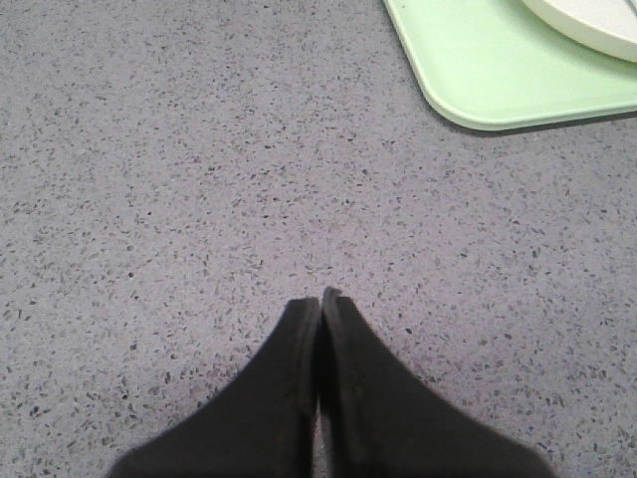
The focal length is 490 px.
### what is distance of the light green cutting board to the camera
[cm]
29.2

